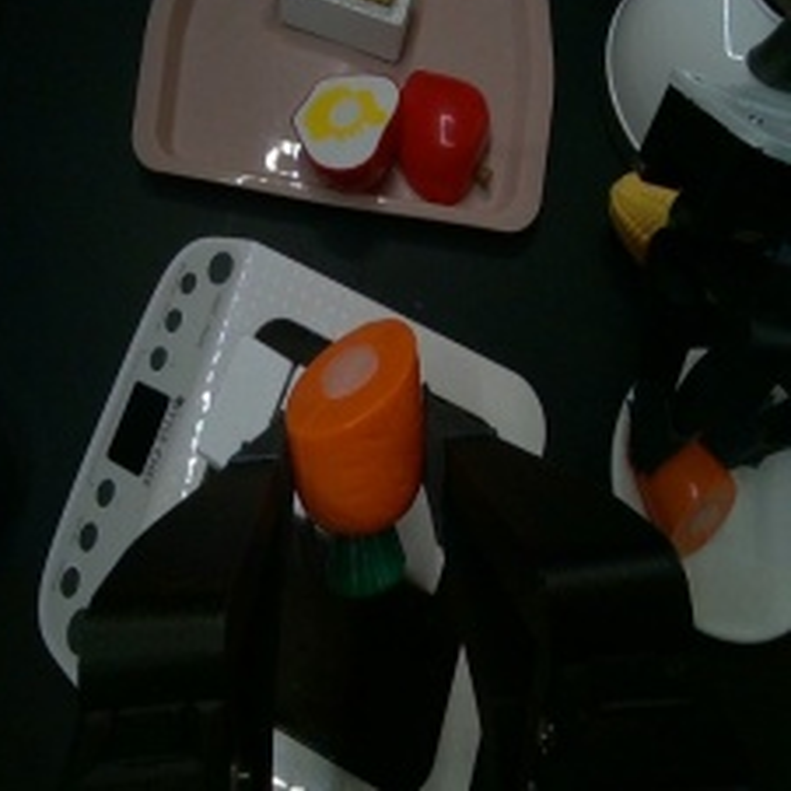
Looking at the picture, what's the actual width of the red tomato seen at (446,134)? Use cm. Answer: 4.4 cm
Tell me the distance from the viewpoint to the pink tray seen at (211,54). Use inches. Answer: 12.6 in
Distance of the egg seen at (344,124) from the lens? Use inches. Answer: 10.3 in
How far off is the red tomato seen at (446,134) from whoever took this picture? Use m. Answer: 0.270 m
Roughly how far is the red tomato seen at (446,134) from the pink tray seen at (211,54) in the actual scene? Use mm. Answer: 146 mm
